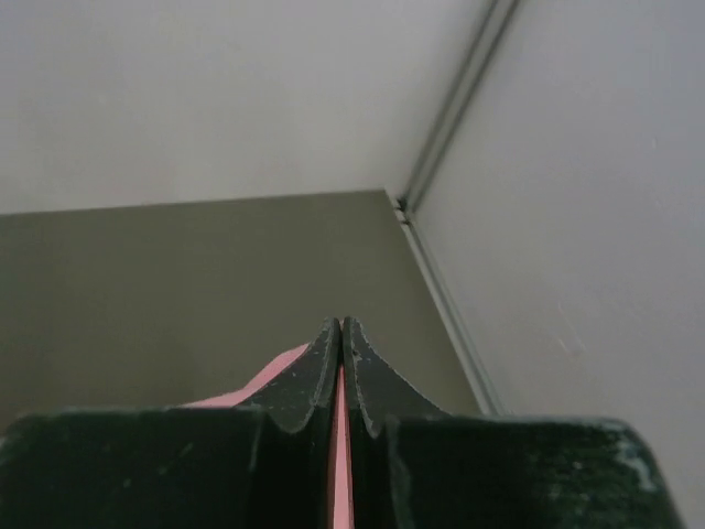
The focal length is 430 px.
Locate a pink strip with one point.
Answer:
[339, 441]

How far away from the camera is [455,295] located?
25.96 inches

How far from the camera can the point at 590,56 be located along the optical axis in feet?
1.336

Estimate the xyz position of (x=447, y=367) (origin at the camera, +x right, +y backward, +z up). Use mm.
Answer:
(122, -551, -127)

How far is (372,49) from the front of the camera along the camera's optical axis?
499 mm

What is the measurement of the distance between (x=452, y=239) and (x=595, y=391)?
0.294m

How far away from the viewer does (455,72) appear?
561mm

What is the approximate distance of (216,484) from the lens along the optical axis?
0.030 m

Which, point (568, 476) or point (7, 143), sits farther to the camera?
point (7, 143)

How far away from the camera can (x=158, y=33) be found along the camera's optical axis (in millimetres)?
420

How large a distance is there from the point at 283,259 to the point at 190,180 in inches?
6.57

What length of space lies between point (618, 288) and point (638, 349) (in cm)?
5.8

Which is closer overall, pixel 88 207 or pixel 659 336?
pixel 659 336

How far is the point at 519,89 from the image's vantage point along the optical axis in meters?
0.495

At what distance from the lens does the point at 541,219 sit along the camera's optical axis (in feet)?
1.593

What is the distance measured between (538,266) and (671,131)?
0.190 metres

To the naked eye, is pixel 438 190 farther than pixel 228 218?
Yes

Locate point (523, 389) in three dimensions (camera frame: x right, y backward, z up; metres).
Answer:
(0.214, -0.536, -0.152)
